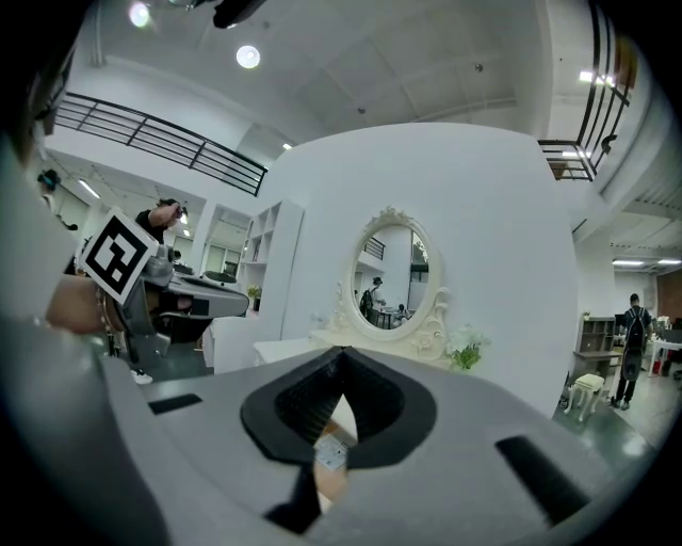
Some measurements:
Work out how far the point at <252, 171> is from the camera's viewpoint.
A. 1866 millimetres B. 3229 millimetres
B
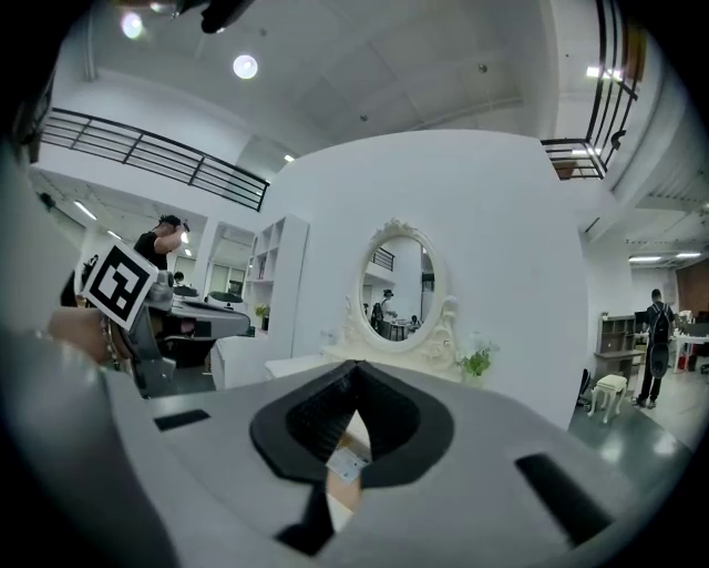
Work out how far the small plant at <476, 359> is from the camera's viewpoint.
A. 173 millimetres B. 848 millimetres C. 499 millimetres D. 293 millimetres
C
